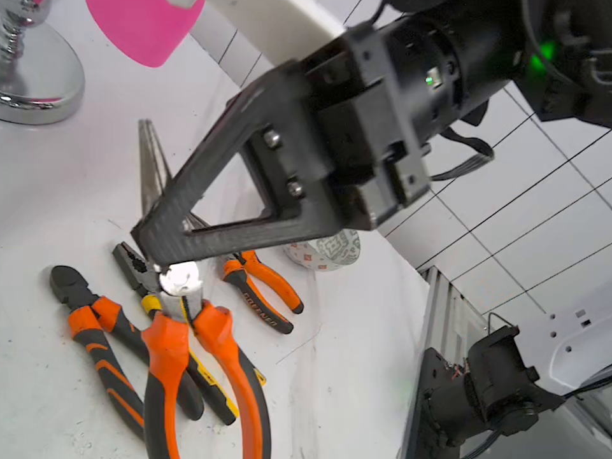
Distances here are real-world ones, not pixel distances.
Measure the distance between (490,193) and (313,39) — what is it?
0.635 m

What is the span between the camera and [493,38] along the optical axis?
0.192m

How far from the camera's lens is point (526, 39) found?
0.194 metres

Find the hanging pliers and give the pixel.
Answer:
(165,361)

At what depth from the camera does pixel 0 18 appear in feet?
1.368

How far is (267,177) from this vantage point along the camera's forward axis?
0.555 ft

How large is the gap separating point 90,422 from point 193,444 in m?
0.082

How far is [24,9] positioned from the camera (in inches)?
14.71

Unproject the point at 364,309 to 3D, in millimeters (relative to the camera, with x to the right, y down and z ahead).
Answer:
(78, 105, 589)

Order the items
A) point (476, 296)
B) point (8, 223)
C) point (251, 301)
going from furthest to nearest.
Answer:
point (476, 296) → point (251, 301) → point (8, 223)

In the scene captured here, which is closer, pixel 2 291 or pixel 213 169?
pixel 213 169

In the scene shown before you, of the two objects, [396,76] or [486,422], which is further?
[486,422]

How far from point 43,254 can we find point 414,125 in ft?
0.991

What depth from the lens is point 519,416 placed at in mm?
448

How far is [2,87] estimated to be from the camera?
374 mm

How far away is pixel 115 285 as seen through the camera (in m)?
0.356

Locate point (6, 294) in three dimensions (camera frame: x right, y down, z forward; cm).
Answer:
(-22.0, 4.5, 29.3)

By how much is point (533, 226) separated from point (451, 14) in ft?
2.046
